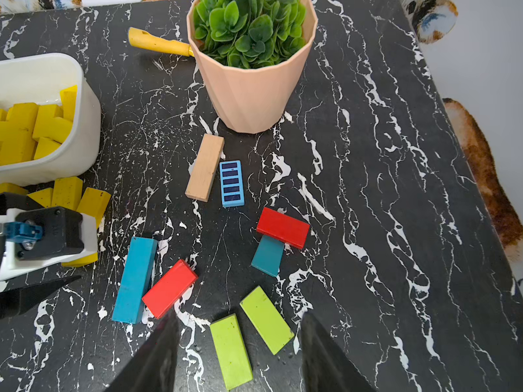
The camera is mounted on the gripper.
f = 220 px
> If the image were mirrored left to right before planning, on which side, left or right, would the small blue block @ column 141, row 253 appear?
right
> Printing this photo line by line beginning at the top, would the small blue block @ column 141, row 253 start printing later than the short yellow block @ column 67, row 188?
yes
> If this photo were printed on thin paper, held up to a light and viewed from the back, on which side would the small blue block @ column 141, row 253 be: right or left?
right
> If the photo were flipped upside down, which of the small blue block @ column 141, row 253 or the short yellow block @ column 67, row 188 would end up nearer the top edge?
the small blue block
